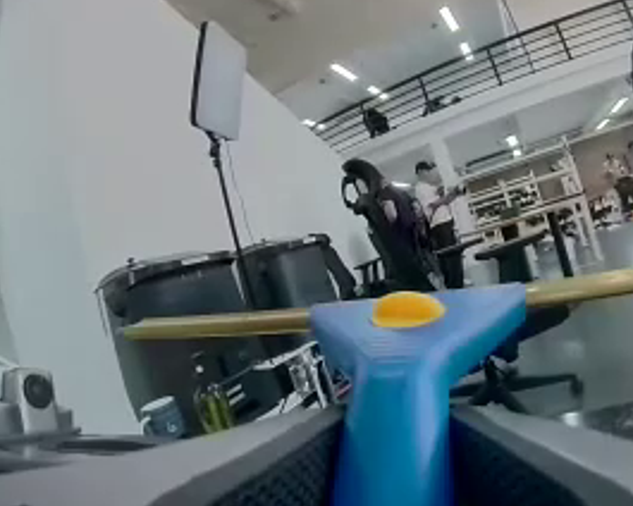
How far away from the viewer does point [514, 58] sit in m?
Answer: About 5.19 meters from the camera.
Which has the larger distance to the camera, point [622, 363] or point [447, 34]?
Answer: Point [447, 34], by depth.
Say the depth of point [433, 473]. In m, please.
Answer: Close to 0.09 meters.
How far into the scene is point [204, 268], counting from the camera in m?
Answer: It's 1.67 meters away.
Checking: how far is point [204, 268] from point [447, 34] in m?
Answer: About 6.49 meters, straight-line.
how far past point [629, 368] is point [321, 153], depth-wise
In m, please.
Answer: 2.96 meters, approximately.
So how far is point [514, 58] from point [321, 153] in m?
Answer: Somewhere around 4.17 meters.
